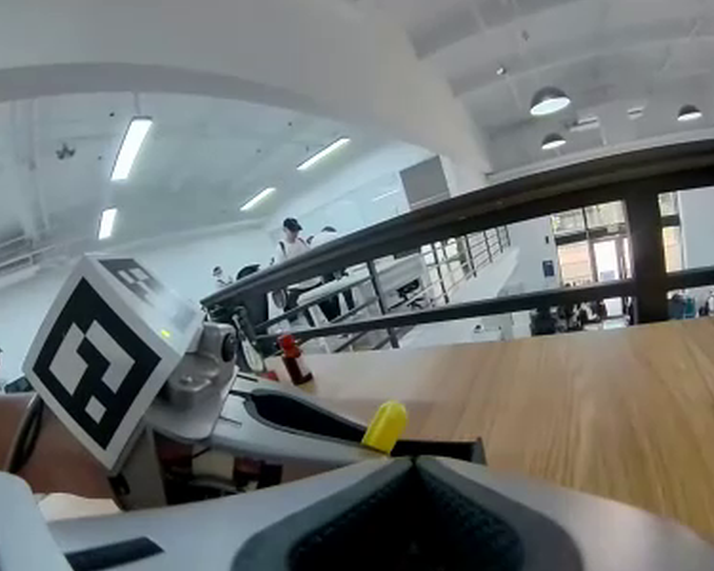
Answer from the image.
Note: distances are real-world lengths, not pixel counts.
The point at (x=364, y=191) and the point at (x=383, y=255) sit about 5.48 metres from each other.
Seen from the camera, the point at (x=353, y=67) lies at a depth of 2.50 metres.
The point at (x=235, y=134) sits 4.83 metres from the camera.
